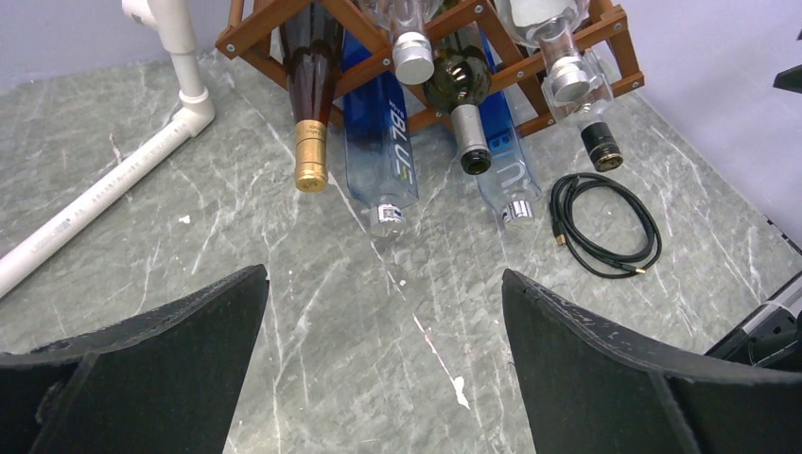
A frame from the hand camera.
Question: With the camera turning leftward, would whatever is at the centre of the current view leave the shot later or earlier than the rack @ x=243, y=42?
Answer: Earlier.

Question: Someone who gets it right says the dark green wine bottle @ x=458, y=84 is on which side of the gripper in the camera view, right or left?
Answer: Right.

